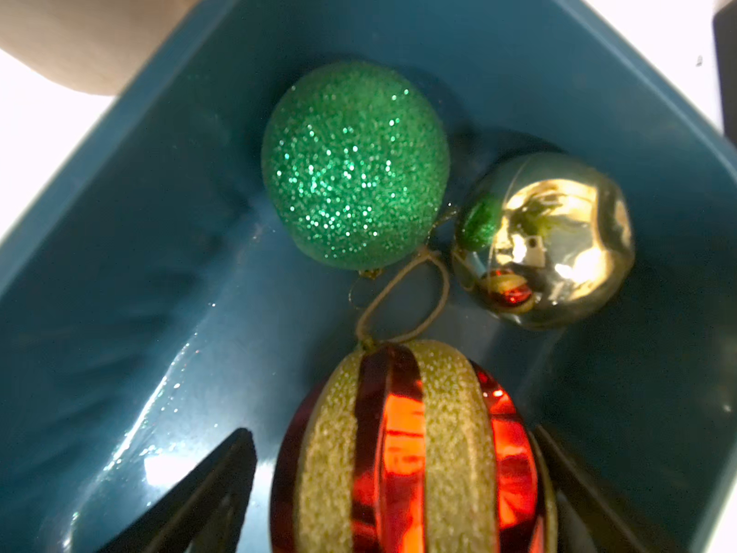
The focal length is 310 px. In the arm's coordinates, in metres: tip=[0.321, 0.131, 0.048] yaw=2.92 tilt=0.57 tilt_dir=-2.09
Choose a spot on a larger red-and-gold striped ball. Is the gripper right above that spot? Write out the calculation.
Larger red-and-gold striped ball: at (406, 450)
Spot straight below the gripper: (387, 448)
Gap right in the picture ≈ -0.001 m
Gap up in the picture ≈ 0.011 m
Picture right, in the arm's axes = (cos(yaw), sin(yaw)) = (cos(2.92), sin(2.92)) = (-0.976, 0.220)
Picture up, in the arm's axes = (-sin(yaw), cos(yaw)) = (-0.220, -0.976)
Move = gap right × picture right + gap up × picture up = -0.001 × (-0.976, 0.220) + 0.011 × (-0.220, -0.976) = (-0.001, -0.011) m
New position = tip + move = (0.321, 0.131) + (-0.001, -0.011) = (0.320, 0.120) m
Length of the move = √((-0.001)² + (-0.011)²) = 0.011 m
Lined up (within 0.02 m)? 0.011 < 0.02, so yes
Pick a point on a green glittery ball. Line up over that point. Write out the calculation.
Green glittery ball: at (353, 165)
Spot straight below the gripper: (387, 448)
Gap right in the picture ≈ -0.013 m
Gap up in the picture ≈ 0.079 m
Picture right, in the arm's axes = (cos(yaw), sin(yaw)) = (cos(2.92), sin(2.92)) = (-0.976, 0.220)
Picture up, in the arm's axes = (-sin(yaw), cos(yaw)) = (-0.220, -0.976)
Move = gap right × picture right + gap up × picture up = -0.013 × (-0.976, 0.220) + 0.079 × (-0.220, -0.976) = (-0.005, -0.080) m
New position = tip + move = (0.321, 0.131) + (-0.005, -0.080) = (0.316, 0.051) m
Length of the move = √((-0.005)² + (-0.080)²) = 0.080 m
Lined up before the move (within 0.02 m)? 0.080 ≥ 0.02, so no
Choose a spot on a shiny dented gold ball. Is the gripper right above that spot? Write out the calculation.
Shiny dented gold ball: at (546, 240)
Spot straight below the gripper: (387, 448)
Gap right in the picture ≈ 0.050 m
Gap up in the picture ≈ 0.061 m
Picture right, in the arm's axes = (cos(yaw), sin(yaw)) = (cos(2.92), sin(2.92)) = (-0.976, 0.220)
Picture up, in the arm's axes = (-sin(yaw), cos(yaw)) = (-0.220, -0.976)
Move = gap right × picture right + gap up × picture up = 0.050 × (-0.976, 0.220) + 0.061 × (-0.220, -0.976) = (-0.062, -0.049) m
New position = tip + move = (0.321, 0.131) + (-0.062, -0.049) = (0.259, 0.082) m
Length of the move = √((-0.062)² + (-0.049)²) = 0.079 m
Lined up (within 0.02 m)? 0.079 ≥ 0.02, so no
